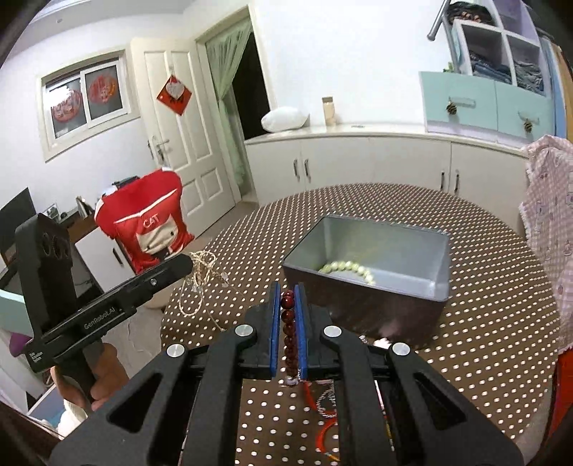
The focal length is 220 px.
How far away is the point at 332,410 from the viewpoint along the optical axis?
0.13m

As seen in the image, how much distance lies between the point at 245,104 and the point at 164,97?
1.02 metres

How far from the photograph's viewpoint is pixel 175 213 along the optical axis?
3.040 feet

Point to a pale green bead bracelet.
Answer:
(349, 269)

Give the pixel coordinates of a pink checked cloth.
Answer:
(548, 215)

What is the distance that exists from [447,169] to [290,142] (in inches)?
31.10

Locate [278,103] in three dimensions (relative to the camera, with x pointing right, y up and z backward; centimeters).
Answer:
(-5.6, 100.2, -150.6)

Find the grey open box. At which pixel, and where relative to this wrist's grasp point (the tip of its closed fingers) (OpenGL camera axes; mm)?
(372, 265), offset (102, -2, -117)

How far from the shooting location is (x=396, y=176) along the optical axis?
2.888 ft

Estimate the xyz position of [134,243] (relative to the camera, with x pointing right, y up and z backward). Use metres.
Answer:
(-0.663, -0.045, -0.807)

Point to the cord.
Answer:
(201, 272)

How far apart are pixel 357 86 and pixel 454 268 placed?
1.34 m

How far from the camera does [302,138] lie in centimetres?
105.8

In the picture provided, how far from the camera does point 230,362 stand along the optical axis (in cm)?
6.2

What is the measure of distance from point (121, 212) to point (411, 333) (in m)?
1.04

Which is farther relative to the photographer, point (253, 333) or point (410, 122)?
point (410, 122)

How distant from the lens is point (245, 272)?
29.4 centimetres

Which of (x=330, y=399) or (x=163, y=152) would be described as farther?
(x=163, y=152)

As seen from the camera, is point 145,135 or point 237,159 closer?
point 145,135

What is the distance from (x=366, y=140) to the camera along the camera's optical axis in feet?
2.88

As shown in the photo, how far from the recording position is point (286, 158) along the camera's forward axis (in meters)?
1.18

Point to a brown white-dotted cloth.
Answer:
[484, 358]

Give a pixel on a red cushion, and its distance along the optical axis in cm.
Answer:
(147, 222), 83.8 cm
